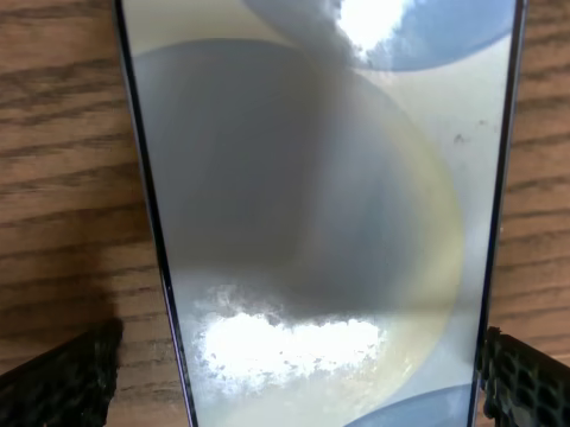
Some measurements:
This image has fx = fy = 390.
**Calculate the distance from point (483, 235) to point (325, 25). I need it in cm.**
5.5 centimeters

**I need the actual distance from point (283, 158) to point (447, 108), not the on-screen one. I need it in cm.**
3.3 centimeters

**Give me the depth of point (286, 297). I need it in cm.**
8.6 centimeters

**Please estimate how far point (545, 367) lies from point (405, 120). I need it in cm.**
5.5 centimeters

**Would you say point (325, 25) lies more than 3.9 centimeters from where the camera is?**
yes

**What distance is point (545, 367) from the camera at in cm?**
7.2 centimeters

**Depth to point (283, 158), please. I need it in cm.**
7.6 centimeters

